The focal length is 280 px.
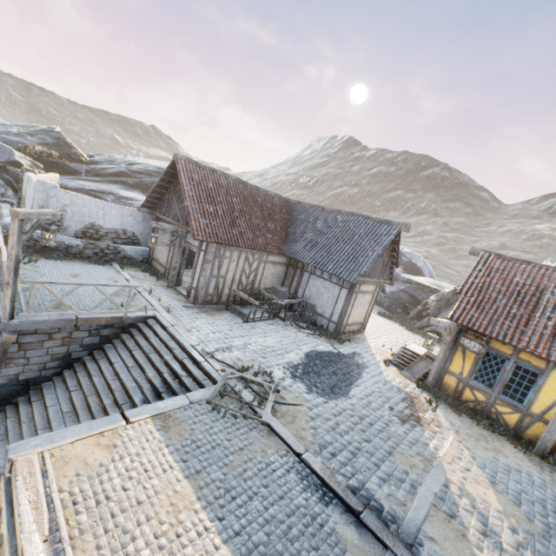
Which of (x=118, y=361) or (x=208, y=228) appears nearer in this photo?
(x=118, y=361)

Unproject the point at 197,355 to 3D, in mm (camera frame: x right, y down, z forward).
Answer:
(-2443, 2364, 8453)

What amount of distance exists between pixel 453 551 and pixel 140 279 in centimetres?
1382

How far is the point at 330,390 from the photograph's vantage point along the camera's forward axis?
8797 mm

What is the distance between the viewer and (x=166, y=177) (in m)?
13.1

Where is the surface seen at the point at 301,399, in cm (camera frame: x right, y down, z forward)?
(65, 344, 790)

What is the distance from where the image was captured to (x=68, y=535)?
3619mm

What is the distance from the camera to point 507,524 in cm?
580

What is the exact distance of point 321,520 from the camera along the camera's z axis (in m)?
4.77

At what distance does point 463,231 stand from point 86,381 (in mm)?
91321

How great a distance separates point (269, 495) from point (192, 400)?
269cm

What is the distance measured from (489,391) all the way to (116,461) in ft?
37.1

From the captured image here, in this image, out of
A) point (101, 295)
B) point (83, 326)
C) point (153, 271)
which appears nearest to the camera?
point (83, 326)

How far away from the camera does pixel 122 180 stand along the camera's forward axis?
2552cm

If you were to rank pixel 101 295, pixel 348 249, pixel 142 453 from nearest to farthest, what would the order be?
pixel 142 453 → pixel 101 295 → pixel 348 249

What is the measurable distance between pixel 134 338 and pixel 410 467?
8.95 m

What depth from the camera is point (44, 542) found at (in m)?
3.47

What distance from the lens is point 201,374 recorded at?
26.0 feet

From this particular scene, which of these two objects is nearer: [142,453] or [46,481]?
[46,481]

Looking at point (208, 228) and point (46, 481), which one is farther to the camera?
point (208, 228)

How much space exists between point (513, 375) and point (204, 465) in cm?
1017

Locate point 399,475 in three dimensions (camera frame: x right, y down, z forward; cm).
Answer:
(271, 442, 622)

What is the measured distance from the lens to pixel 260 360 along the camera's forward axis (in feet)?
30.7
